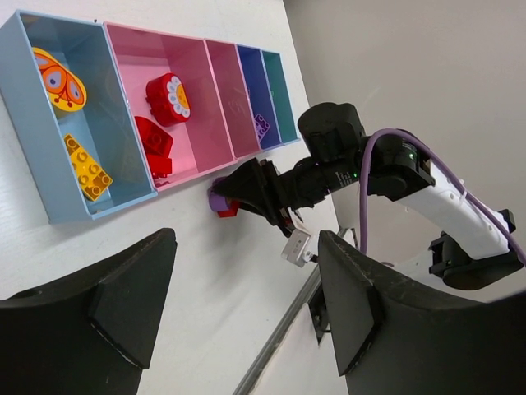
Q1. Gust hitting the pink bin at [146, 53] on its centre-facing side: would it move right or left in the photo?
A1. left

Q2. Would a small pan to the left move the pink bin at [146, 53] closer to the edge of the picture?
A2. no

Q3. If I flick the light blue bin at [103, 127] sideways toward whichever left-or-right border of the image is closest, does it go left or right?
A3. left

